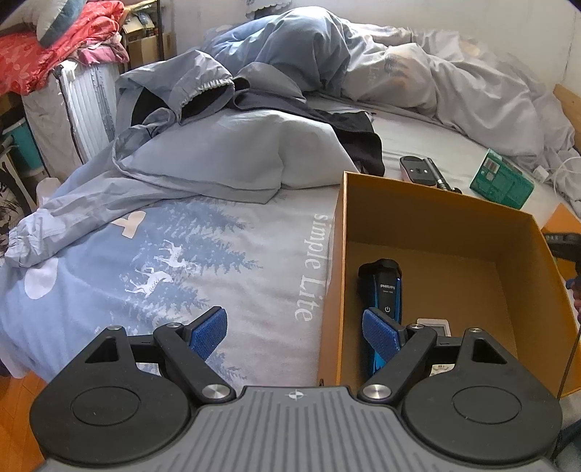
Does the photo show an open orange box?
yes
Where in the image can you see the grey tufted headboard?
not in view
